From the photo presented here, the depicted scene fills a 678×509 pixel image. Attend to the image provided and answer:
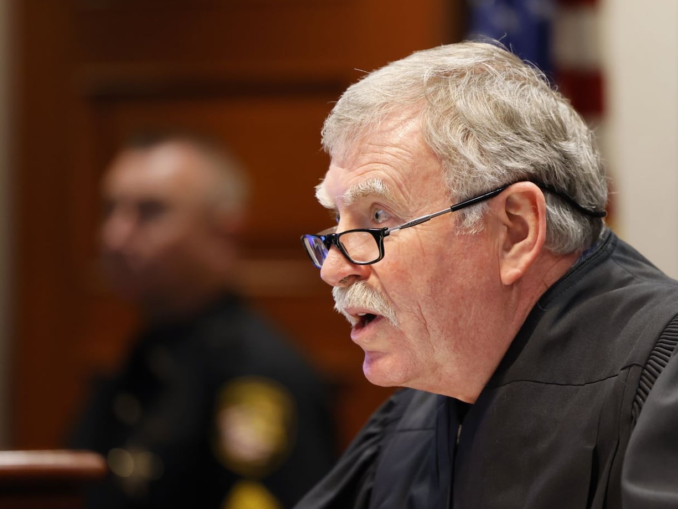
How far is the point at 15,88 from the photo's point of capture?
8589 mm

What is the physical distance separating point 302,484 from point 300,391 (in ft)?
1.46

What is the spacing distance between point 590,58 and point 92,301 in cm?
274

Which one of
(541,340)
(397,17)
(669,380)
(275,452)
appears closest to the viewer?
(669,380)

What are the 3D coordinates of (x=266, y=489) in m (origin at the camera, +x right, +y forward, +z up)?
(-0.21, 6.46, -0.68)

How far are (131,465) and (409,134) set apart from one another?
3.88m

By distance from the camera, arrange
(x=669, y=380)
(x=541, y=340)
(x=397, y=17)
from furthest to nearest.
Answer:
(x=397, y=17), (x=541, y=340), (x=669, y=380)

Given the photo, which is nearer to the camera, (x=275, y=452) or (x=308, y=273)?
(x=275, y=452)

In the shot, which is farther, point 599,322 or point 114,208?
point 114,208

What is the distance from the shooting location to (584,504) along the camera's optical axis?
2.60 m

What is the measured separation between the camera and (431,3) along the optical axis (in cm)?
791

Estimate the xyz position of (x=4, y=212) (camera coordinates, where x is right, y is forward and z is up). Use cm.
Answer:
(-131, 870, 16)

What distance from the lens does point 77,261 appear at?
27.8 feet

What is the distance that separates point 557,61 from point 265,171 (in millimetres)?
1886

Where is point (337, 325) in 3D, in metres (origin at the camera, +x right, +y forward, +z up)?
(-0.01, 8.00, -0.26)

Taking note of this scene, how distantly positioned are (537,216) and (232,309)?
14.1ft

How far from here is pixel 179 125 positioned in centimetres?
801

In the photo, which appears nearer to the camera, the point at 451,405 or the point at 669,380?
the point at 669,380

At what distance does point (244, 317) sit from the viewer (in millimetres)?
7164

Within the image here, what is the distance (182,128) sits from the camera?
773cm

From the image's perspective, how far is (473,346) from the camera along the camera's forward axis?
3.04 meters

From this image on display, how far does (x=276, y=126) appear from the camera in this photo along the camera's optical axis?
320 inches

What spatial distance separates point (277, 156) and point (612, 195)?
2394 millimetres
